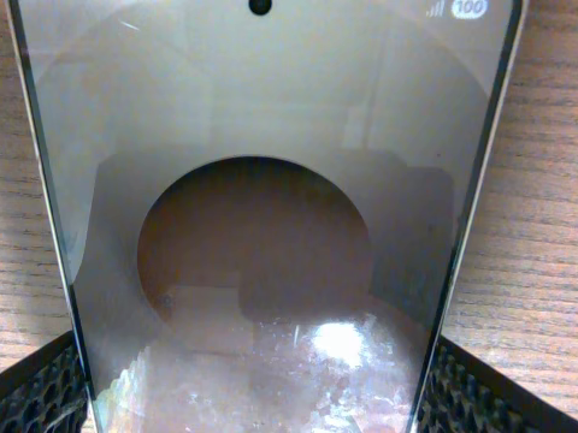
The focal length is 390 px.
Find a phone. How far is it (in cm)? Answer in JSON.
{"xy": [261, 130], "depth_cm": 6.7}
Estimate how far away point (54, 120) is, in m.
0.067
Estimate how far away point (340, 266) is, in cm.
7.8
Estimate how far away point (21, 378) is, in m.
0.071
